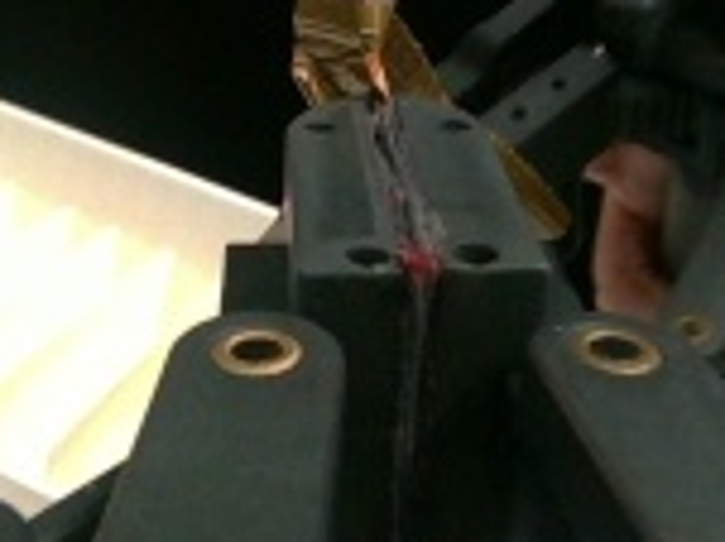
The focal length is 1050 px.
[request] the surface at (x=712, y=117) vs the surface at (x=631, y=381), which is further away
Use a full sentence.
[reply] Between the surface at (x=712, y=117) and the surface at (x=631, y=381), the greater distance from the camera belongs to the surface at (x=712, y=117).
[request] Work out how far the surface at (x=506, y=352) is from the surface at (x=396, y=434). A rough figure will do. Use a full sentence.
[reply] The 3D distance between the surface at (x=506, y=352) and the surface at (x=396, y=434) comes to 0.01 m.
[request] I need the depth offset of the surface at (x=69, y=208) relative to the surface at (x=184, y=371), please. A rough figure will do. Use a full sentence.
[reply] The offset in depth of the surface at (x=69, y=208) relative to the surface at (x=184, y=371) is 0.36 m.
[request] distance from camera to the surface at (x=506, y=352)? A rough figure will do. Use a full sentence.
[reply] Seen from the camera, the surface at (x=506, y=352) lies at a depth of 0.08 m.
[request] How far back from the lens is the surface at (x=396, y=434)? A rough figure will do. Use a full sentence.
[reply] The image puts the surface at (x=396, y=434) at a depth of 0.08 m.
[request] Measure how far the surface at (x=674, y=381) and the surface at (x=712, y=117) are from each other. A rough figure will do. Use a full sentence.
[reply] The vector from the surface at (x=674, y=381) to the surface at (x=712, y=117) has a length of 0.14 m.
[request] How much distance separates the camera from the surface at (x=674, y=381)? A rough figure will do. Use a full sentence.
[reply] The camera sees the surface at (x=674, y=381) at a depth of 0.07 m.
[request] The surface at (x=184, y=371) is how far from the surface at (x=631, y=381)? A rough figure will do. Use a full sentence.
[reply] The 3D distance between the surface at (x=631, y=381) and the surface at (x=184, y=371) comes to 0.03 m.
